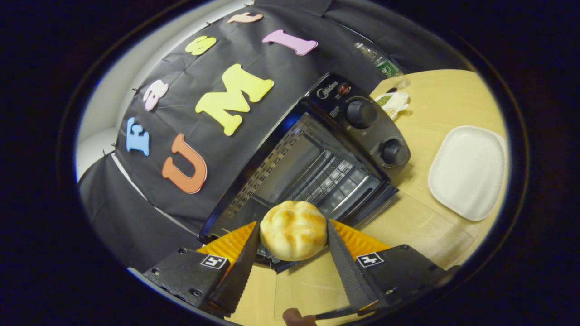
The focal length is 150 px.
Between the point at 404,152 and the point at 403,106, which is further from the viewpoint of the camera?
the point at 403,106

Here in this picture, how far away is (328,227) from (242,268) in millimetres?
90

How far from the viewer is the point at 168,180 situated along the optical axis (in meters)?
0.653

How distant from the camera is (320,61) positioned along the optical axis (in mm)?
531

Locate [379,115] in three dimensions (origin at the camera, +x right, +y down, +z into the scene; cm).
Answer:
(11.4, -7.4, 15.1)

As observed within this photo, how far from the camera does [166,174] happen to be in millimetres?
642

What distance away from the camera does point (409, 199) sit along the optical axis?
0.158 metres

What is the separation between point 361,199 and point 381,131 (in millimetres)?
117

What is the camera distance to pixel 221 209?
167 mm

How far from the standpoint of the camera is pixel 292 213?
5.24 inches

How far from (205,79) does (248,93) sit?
0.294m

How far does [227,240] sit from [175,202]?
0.927 metres

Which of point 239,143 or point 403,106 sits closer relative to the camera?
point 403,106

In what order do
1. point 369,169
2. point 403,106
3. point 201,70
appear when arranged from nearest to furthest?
point 369,169 < point 403,106 < point 201,70

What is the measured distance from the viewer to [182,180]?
26.10 inches

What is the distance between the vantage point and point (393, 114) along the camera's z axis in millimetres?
293

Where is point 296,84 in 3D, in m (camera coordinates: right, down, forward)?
(0.026, -0.424, 0.570)

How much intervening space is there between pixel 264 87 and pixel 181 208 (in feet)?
3.088

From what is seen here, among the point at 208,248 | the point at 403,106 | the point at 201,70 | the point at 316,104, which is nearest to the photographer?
the point at 208,248

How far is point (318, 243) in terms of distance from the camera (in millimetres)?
111

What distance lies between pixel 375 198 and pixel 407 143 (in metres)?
0.160

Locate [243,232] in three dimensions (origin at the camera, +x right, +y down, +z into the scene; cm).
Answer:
(-4.4, 7.0, 11.7)

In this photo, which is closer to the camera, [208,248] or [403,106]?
[208,248]
